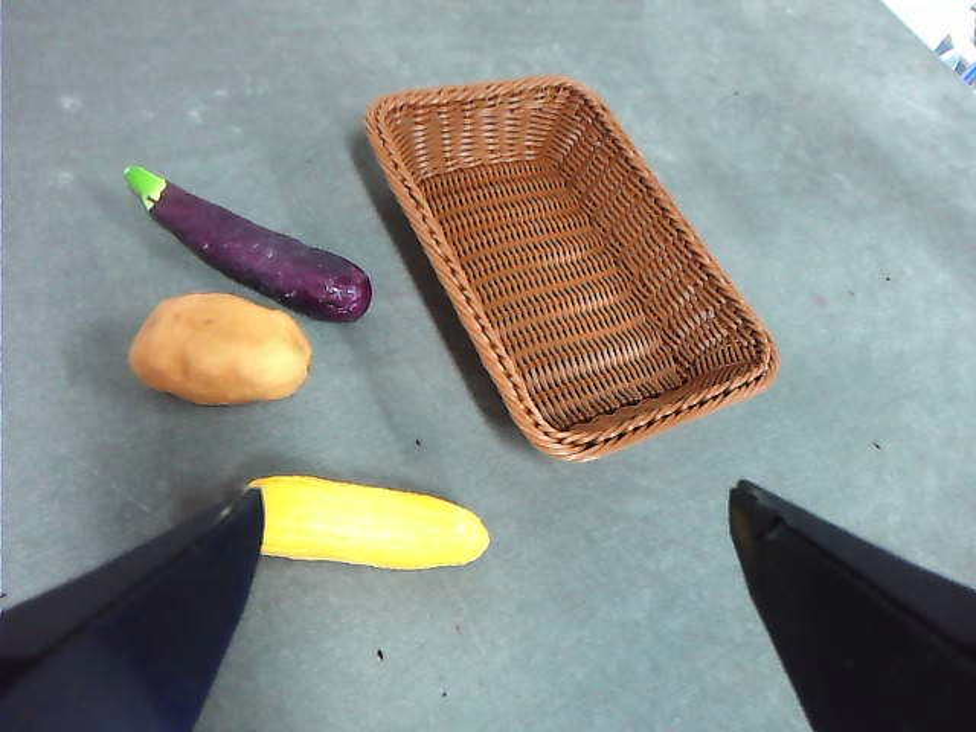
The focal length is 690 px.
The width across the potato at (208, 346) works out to 6.0 cm.
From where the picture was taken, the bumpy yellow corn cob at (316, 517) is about 34.7 cm away.
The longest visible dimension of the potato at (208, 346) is 8.8 cm.
